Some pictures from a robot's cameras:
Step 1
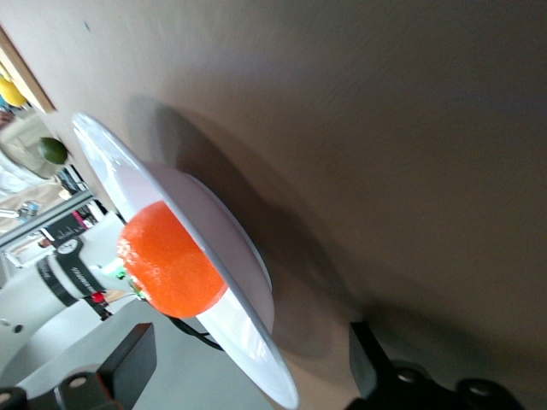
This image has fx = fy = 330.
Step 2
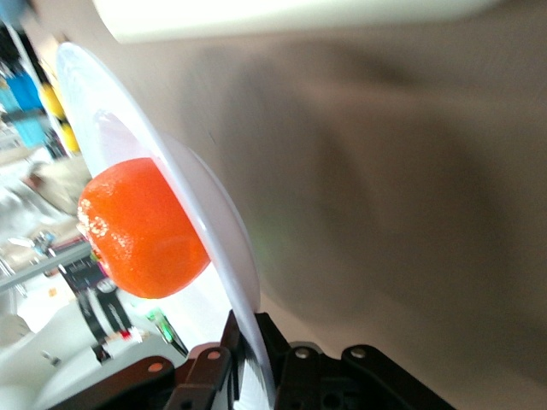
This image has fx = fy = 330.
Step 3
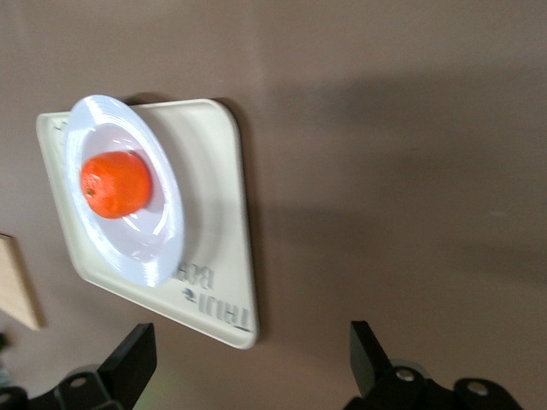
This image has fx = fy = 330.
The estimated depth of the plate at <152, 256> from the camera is 398 mm.
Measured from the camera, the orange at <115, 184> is 346 mm away.
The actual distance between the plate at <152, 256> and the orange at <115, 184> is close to 101 mm.
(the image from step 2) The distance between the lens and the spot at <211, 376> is 102 mm.
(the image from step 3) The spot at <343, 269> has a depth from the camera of 277 mm.
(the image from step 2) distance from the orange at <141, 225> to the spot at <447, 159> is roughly 133 mm
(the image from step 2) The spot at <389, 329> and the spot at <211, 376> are 131 mm apart.
